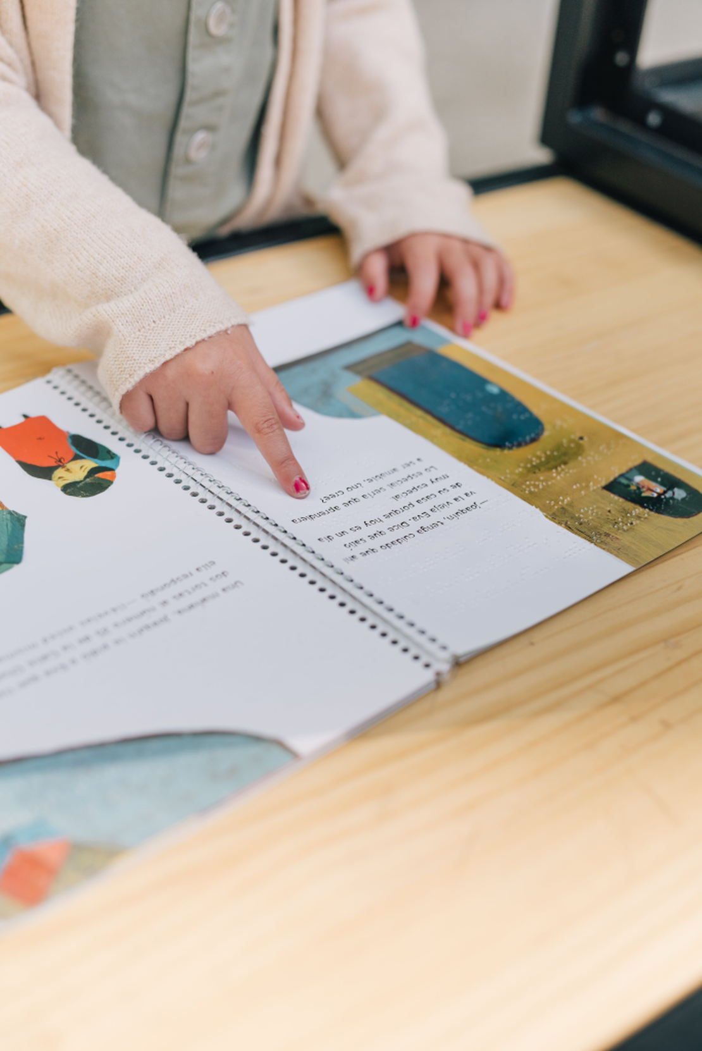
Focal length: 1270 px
Width-wise, the spiral binding comes in at 10mm.
Looking through the camera, the spiral binding is about 480mm away.
